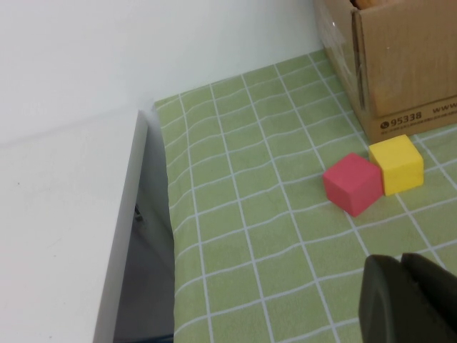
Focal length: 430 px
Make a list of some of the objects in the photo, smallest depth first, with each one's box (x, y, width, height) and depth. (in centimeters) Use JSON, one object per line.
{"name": "cardboard box", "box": [314, 0, 143, 142], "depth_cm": 40.9}
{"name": "red cube", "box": [323, 153, 60, 64], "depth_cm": 41.0}
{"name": "yellow cube", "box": [369, 135, 54, 60], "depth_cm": 41.1}

